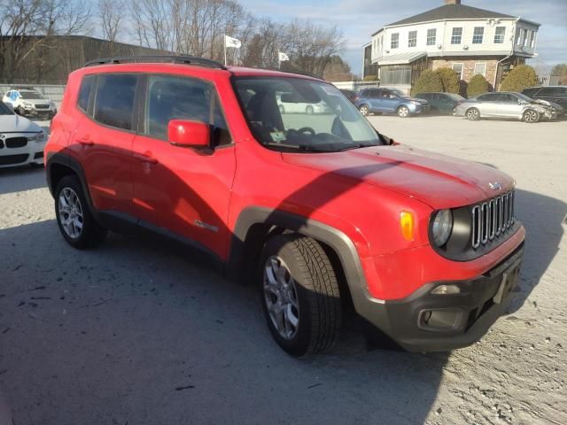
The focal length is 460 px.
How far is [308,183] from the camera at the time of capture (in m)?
2.77

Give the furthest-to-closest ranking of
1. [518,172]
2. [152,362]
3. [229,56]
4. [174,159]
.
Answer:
[229,56]
[518,172]
[174,159]
[152,362]

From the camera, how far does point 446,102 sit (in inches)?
1131

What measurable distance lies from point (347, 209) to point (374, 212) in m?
0.15

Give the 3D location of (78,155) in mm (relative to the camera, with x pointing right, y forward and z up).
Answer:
(-1992, 4496, 555)

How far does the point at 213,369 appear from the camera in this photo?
9.56 ft

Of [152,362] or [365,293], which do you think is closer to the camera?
[365,293]

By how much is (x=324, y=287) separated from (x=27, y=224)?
4600mm

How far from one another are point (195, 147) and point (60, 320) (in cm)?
168

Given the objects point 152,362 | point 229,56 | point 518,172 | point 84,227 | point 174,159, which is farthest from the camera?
point 229,56

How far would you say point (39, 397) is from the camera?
2660 millimetres

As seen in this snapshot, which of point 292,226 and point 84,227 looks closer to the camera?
point 292,226

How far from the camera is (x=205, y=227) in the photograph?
3.39 m

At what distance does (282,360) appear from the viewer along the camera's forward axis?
302 centimetres

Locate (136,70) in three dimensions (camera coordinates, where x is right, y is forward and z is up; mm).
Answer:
(-1283, 4051, 1244)

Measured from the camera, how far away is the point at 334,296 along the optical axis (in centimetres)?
277

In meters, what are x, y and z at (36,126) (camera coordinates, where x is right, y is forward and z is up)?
(-4.98, 9.34, 1.74)

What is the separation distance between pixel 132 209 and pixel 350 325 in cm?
210

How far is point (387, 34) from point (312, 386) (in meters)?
51.1

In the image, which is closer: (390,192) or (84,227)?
(390,192)

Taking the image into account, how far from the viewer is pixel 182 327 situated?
11.2 feet

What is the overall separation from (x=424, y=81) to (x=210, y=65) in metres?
38.0

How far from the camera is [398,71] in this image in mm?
45125
